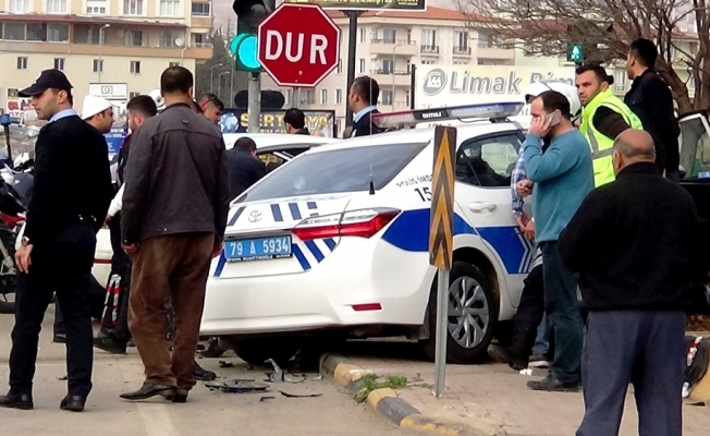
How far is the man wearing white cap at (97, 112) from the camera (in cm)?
918.8
